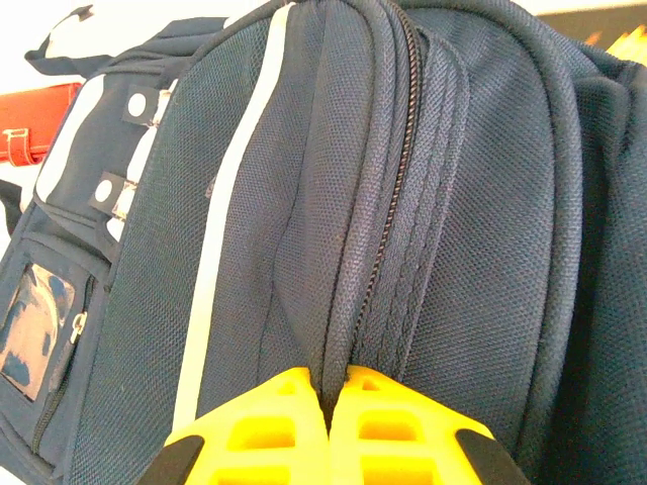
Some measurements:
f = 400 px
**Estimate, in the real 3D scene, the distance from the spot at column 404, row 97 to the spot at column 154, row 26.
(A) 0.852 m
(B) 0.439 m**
B

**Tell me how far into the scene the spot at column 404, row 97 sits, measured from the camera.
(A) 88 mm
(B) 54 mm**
A

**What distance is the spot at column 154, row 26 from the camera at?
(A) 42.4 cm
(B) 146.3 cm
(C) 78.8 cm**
A

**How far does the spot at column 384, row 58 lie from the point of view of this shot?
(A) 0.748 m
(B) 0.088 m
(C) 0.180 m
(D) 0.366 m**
B

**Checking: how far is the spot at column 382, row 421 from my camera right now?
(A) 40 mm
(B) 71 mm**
B

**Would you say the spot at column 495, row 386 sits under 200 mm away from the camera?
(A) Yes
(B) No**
A

